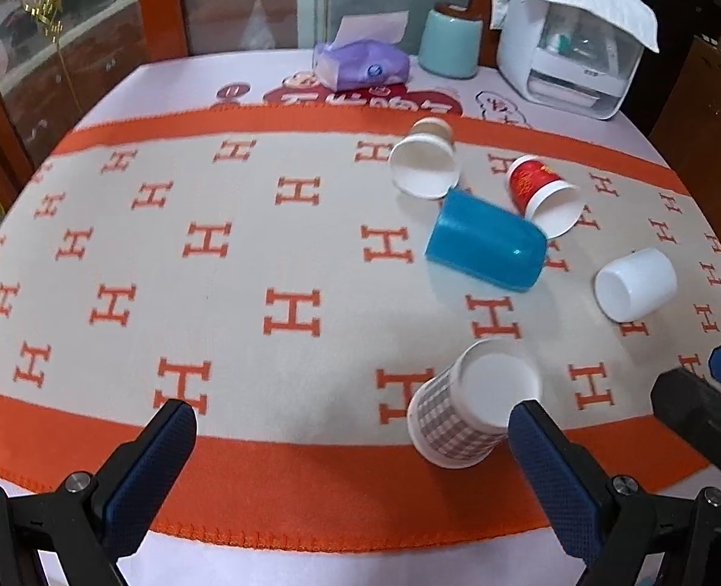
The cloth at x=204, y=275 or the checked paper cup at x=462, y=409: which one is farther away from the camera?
cloth
